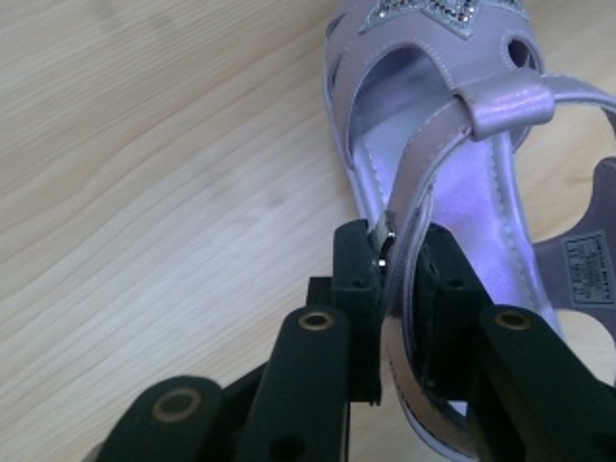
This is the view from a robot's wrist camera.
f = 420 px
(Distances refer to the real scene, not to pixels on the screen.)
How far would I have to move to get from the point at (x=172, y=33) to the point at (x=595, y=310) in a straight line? around 0.209 meters
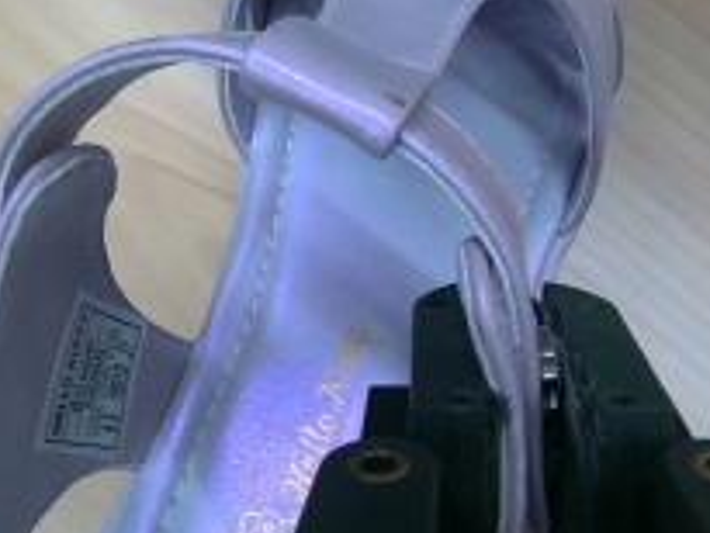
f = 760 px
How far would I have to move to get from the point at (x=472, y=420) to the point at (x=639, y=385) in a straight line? around 0.018 meters
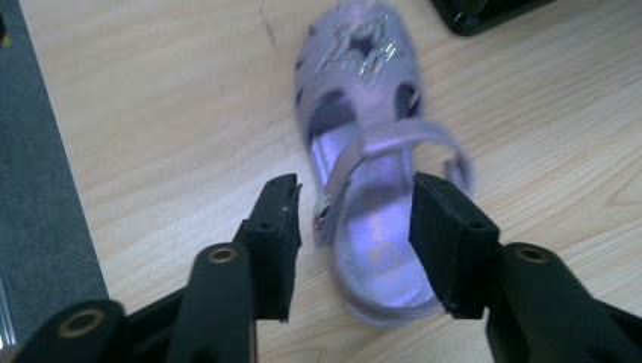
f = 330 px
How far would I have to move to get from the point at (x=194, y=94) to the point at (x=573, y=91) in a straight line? around 0.241 meters
